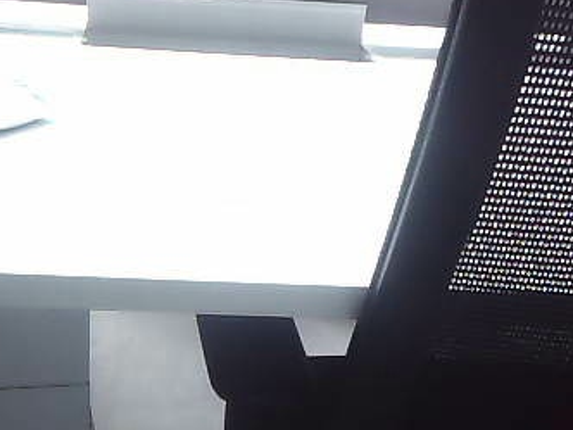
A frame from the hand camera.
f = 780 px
From the viewpoint of this photo, pixel <468, 227> is 42.5 cm away.
From the viewpoint of this photo, pixel <173, 113> is 78.8 cm away.
From the viewpoint of this photo, pixel <463, 425> is 52.1 cm away.
From the viewpoint of this photo, pixel <568, 206> is 42.6 cm away.
From the viewpoint of this photo, pixel <220, 375> is 58.1 cm away.
From the viewpoint of this photo, pixel <185, 12> is 107.5 cm away.
Seen from the camera, pixel <347, 311> lies at a depth of 49.8 cm.
The Euclidean distance from pixel <185, 12> to pixel <463, 425> measures 73.6 cm.
